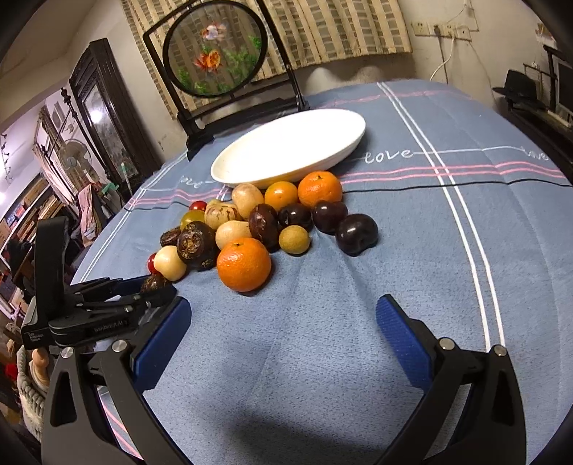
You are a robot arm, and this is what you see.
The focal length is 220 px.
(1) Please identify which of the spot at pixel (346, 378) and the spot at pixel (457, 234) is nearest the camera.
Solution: The spot at pixel (346, 378)
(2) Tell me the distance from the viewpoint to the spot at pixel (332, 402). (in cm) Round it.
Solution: Approx. 10cm
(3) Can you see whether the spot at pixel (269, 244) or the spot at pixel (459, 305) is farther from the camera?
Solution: The spot at pixel (269, 244)
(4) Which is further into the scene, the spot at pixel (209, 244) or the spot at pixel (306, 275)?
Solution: The spot at pixel (209, 244)
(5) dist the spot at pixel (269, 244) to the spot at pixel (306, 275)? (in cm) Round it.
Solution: Approx. 5cm
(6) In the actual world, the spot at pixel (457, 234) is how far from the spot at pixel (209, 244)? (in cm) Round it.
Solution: Approx. 23cm
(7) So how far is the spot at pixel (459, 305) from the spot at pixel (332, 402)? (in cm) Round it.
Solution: Approx. 10cm
